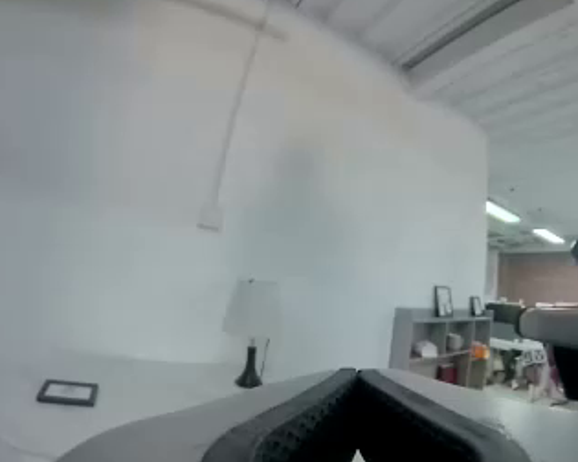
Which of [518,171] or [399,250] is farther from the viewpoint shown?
[518,171]

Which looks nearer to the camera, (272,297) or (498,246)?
(272,297)

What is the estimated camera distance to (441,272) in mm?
1583

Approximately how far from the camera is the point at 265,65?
1.269 meters

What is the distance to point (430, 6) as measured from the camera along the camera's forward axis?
3.695 feet

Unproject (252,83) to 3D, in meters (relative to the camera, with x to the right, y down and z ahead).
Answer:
(-0.191, -0.689, 1.240)

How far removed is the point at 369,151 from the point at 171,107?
39.37 inches

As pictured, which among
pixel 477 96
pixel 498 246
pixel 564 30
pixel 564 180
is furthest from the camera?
pixel 498 246

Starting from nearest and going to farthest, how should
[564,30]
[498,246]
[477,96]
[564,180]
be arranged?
[564,30] → [477,96] → [564,180] → [498,246]

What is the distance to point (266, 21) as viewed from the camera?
4.232 feet

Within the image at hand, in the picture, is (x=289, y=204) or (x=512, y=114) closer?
(x=289, y=204)

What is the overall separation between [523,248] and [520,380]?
2.114 m

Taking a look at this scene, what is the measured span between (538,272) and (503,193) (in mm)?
1907

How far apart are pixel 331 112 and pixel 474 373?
1.925 metres

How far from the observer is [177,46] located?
3.687 ft

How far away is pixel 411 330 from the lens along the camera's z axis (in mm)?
1288

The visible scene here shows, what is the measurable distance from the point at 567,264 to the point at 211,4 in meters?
5.450

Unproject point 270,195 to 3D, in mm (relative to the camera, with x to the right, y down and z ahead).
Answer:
(-82, -157, 1233)

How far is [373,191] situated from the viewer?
1.438 metres

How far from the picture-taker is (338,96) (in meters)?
1.407

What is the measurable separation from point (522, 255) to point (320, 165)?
184.45 inches

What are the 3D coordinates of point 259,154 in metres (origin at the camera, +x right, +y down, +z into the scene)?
(-0.135, -0.336, 1.230)

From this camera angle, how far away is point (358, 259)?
136.6cm
